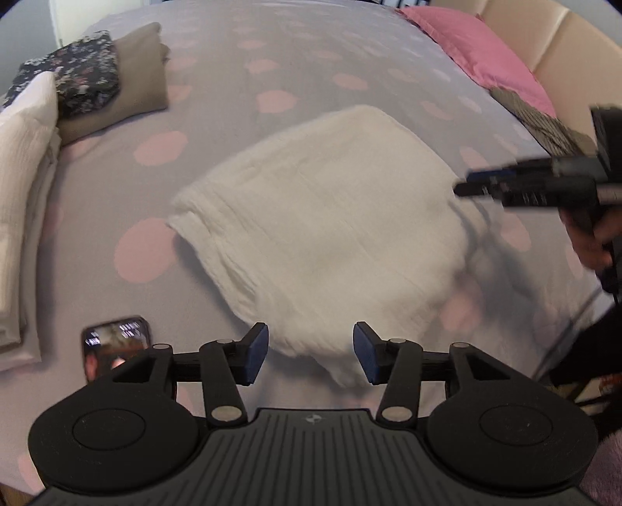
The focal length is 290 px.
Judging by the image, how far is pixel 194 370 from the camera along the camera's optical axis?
0.291 ft

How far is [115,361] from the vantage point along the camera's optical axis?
0.659 feet

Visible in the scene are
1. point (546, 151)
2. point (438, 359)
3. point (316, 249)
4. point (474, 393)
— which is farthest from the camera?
point (546, 151)

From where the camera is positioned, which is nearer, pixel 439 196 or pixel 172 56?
pixel 439 196

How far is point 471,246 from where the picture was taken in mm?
284

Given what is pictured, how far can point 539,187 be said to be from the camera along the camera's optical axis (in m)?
0.178

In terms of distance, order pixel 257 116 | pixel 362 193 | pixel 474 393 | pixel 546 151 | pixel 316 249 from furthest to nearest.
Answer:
pixel 546 151
pixel 257 116
pixel 362 193
pixel 316 249
pixel 474 393

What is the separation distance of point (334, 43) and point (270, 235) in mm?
698

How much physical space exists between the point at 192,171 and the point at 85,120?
0.225 m

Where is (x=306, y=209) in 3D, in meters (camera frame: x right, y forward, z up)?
(-0.006, 0.247, 0.046)

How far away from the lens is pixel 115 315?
22.8cm

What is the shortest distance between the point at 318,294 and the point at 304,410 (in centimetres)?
16.0

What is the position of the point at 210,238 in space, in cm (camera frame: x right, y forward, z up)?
(-8.2, 22.1, 2.0)

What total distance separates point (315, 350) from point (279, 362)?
55 millimetres

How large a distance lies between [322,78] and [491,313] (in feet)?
1.635

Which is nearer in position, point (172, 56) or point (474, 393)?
point (474, 393)

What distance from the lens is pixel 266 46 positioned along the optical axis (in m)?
0.539

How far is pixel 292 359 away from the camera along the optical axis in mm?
248

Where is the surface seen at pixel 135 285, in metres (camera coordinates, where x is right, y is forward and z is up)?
(-0.172, 0.245, -0.021)

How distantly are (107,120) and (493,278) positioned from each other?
0.595 m

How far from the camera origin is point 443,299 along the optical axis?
259 mm

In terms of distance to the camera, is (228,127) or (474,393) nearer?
(474,393)

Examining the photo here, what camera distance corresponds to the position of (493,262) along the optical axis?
0.344m
